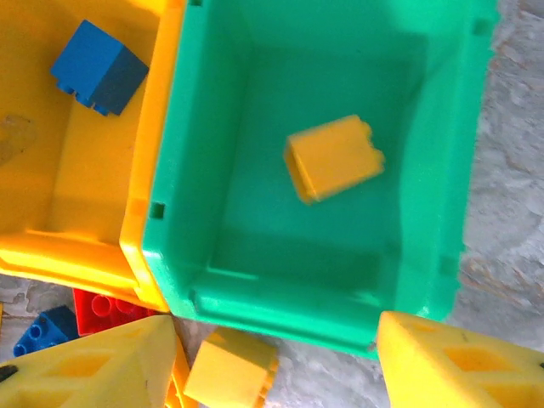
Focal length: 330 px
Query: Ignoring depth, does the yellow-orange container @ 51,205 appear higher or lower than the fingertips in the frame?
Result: higher
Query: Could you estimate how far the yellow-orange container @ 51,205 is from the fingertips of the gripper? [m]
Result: 0.202m
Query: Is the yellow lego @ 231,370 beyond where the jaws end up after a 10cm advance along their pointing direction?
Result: no
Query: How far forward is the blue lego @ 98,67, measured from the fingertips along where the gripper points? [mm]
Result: 138mm
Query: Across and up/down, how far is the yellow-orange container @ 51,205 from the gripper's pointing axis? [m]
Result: left 0.151m, then down 0.024m
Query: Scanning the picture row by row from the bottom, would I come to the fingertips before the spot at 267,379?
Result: no
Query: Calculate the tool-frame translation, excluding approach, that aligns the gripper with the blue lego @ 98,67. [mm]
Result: left 103mm, then up 62mm
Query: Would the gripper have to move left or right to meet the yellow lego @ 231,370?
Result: left
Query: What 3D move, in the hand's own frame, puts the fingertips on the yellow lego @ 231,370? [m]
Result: left 0.023m, then down 0.082m, then forward 0.051m
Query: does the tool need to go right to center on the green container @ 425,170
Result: yes
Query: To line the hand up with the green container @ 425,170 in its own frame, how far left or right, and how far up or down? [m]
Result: right 0.064m, then up 0.025m
